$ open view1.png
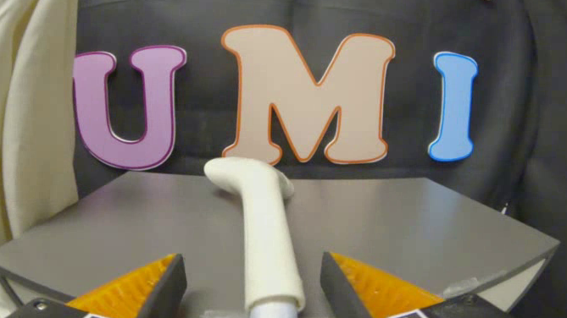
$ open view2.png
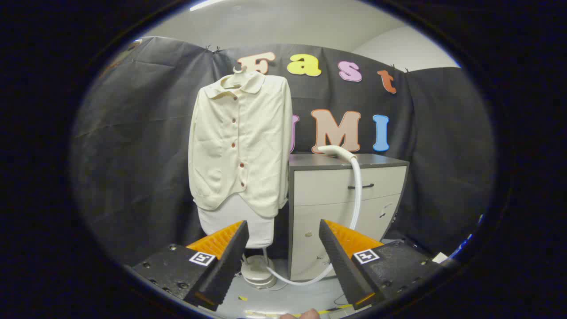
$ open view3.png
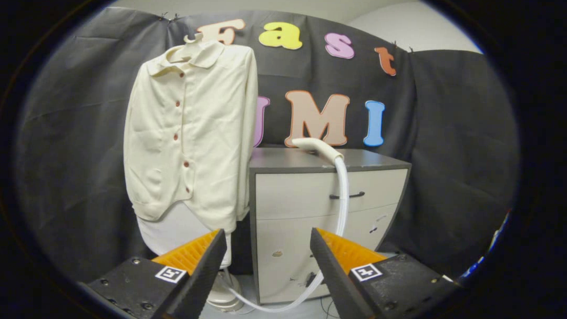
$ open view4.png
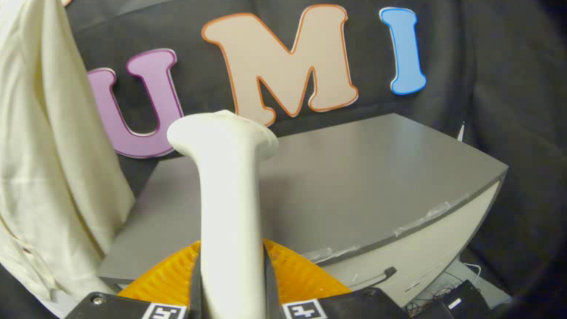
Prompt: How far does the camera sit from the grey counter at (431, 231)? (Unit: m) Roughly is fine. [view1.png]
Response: 0.26

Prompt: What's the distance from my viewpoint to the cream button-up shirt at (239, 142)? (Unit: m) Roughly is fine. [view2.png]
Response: 0.50

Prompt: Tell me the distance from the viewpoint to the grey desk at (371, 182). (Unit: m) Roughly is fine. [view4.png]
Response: 0.29

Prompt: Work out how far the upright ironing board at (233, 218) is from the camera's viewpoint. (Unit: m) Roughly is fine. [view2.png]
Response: 0.53

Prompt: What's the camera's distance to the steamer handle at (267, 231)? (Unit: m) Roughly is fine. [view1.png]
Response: 0.18

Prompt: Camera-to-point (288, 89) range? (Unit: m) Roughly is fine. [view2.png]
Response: 0.52

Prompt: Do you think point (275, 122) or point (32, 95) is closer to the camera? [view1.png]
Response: point (32, 95)

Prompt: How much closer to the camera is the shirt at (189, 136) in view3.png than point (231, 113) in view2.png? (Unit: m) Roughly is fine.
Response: 0.09

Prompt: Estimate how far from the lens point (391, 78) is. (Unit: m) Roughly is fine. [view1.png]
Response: 0.56

